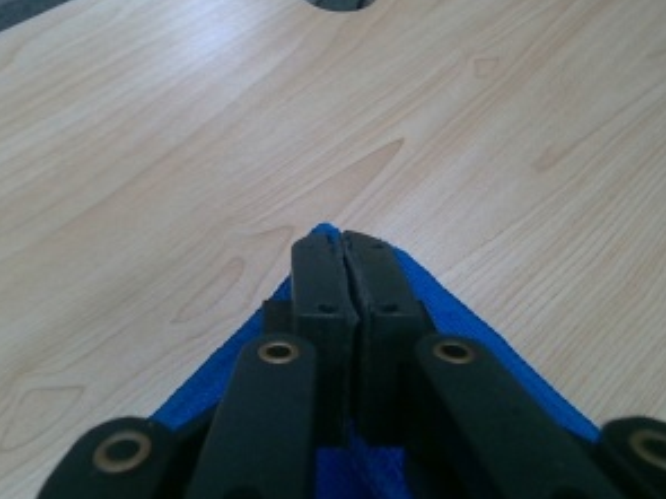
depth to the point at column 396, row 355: 83 millimetres.
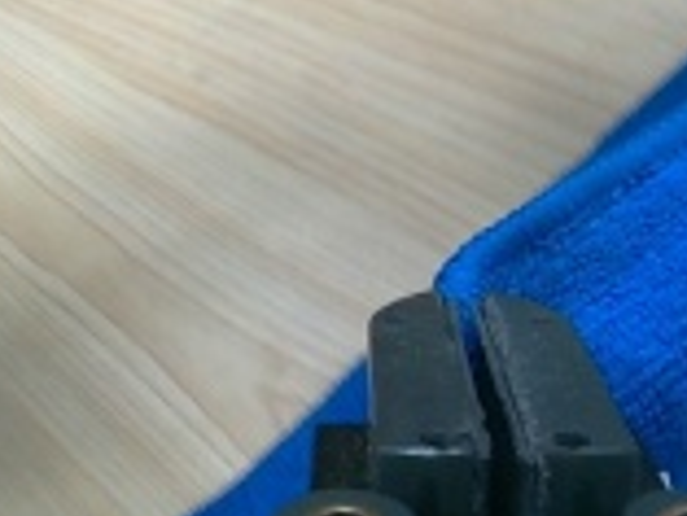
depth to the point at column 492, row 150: 257 millimetres.
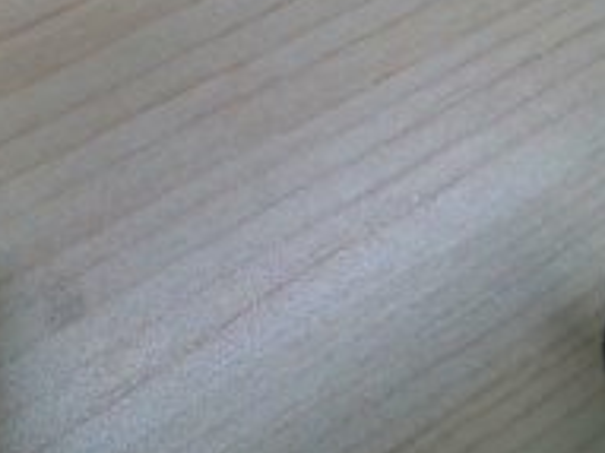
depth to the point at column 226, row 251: 103 millimetres.
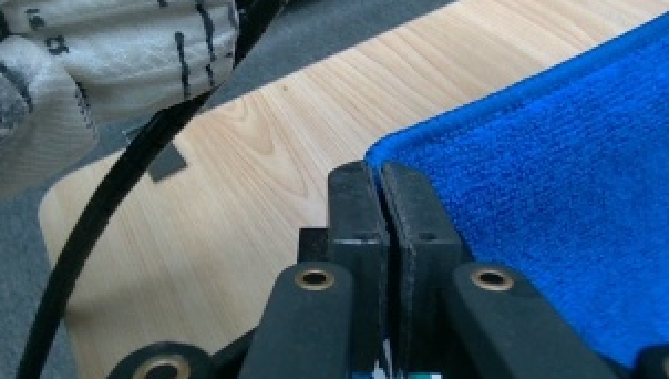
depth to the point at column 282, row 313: 63 millimetres.
